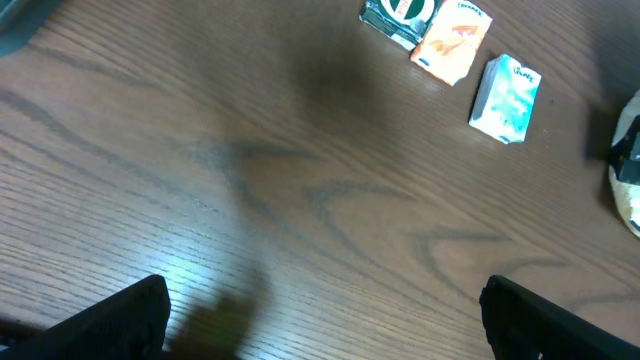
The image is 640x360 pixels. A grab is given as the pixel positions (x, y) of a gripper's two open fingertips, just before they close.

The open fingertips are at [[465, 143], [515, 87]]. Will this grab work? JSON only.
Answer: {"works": false, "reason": "finger_hits_object"}

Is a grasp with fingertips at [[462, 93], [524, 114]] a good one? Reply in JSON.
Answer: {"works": true}

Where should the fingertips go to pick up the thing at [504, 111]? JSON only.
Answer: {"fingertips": [[467, 78], [514, 150]]}

